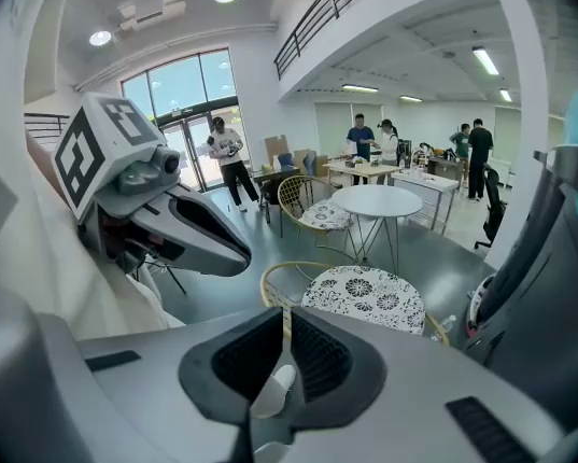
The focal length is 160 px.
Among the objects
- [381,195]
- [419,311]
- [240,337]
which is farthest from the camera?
[381,195]

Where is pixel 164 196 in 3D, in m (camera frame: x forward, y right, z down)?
(0.118, -0.107, -0.030)

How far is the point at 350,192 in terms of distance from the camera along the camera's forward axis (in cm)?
92.5

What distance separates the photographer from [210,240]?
125mm

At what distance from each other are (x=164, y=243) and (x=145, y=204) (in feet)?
0.113

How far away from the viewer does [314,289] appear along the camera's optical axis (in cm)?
58.0

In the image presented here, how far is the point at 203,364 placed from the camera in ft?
0.149

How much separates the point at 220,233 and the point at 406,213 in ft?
2.471

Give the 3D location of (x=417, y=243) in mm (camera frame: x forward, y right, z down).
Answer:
(1356, 1253, 125)

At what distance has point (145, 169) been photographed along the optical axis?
0.101 meters

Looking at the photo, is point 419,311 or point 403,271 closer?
point 419,311

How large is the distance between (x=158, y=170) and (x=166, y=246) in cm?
6.5

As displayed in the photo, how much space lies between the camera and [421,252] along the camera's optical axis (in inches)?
49.36

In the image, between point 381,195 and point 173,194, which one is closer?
point 173,194

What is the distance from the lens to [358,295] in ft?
1.816

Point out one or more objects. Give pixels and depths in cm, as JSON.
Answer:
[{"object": "round white table", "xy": [380, 202], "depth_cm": 74.7}]

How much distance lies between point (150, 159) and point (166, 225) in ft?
0.200

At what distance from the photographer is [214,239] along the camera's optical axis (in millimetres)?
130
